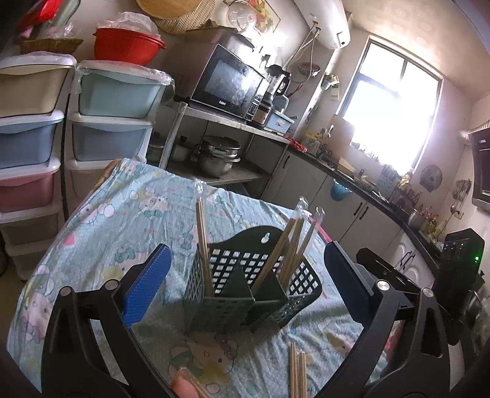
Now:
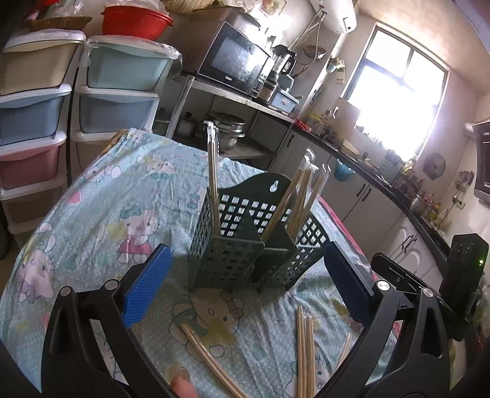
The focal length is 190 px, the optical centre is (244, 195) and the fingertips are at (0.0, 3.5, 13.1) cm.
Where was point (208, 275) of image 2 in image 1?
[203, 323]
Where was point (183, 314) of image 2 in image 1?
[180, 356]
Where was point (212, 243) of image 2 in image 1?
[204, 301]
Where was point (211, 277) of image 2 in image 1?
[206, 324]
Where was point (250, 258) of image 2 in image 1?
[242, 309]
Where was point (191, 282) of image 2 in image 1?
[187, 326]
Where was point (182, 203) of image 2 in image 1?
[176, 244]
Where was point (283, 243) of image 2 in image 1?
[274, 293]
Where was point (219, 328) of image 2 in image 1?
[214, 368]
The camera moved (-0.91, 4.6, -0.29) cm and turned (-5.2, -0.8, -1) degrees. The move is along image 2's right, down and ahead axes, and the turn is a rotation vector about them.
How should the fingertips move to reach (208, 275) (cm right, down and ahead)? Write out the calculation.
In image 1: (203, 323)
Lens distortion: too large to triangulate
Depth by eye: about 21.3 cm
Right of the camera: about -4.3 cm
Down from the camera: about 9.8 cm
From the fingertips = (right, down, depth) - fingertips = (-4.3, 9.8, 21.3) - (0.0, 3.5, 13.1) = (-4.3, 6.3, 8.2) cm
Between the fingers? no
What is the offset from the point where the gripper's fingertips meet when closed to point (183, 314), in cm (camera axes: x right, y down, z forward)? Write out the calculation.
In image 1: (180, 356)
Lens distortion: too large to triangulate
Depth by eye: about 18.7 cm
Right of the camera: about -7.3 cm
Down from the camera: about 14.3 cm
From the fingertips = (right, down, depth) - fingertips = (-7.3, 14.3, 18.7) - (0.0, 3.5, 13.1) = (-7.3, 10.8, 5.6) cm
Between the fingers? no
